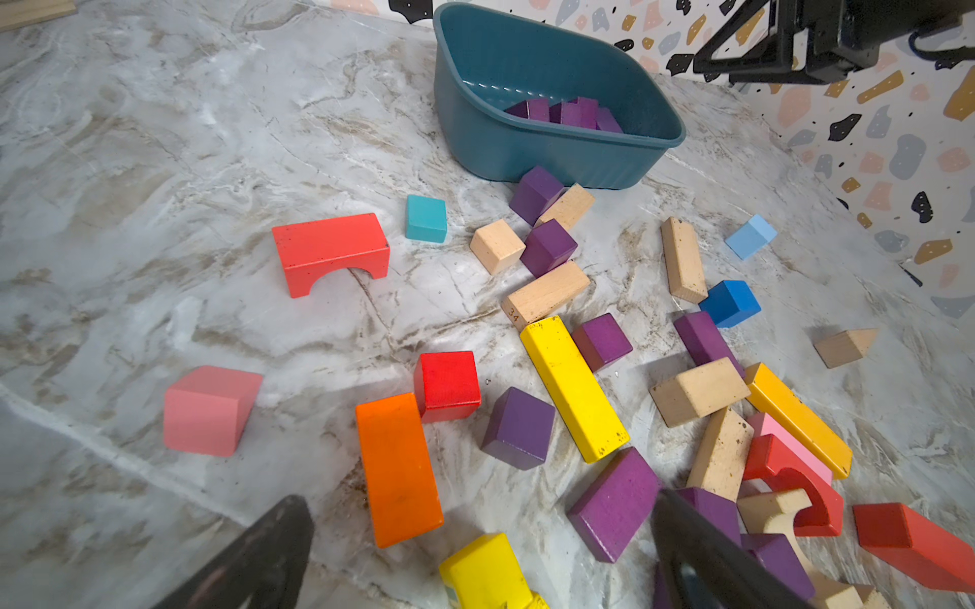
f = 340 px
The teal storage bin @ (527, 153) lies roughly 24.6cm from the fingertips.
To be in line with the purple bar @ (615, 503), the fingertips should slide 7.4cm to the right.
